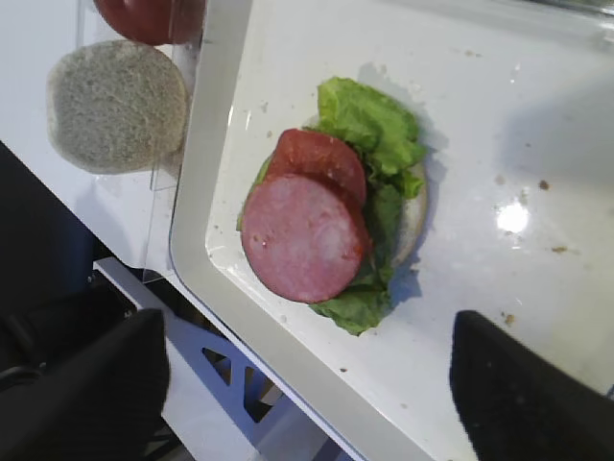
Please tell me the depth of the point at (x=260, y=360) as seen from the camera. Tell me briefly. Around 293 mm.
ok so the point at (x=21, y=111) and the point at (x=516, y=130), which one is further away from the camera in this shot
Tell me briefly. I think the point at (x=21, y=111).
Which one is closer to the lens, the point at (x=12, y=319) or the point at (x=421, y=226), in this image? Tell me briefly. It looks like the point at (x=421, y=226) is nearer.
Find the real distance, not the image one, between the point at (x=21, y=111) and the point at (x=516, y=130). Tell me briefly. About 520 mm.
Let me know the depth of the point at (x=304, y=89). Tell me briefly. Close to 256 mm.
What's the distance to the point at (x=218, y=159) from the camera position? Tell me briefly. I'd say 312 mm.
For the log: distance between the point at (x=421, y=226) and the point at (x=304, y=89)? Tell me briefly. Around 98 mm.
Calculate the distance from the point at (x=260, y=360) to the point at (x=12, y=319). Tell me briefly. About 289 mm.
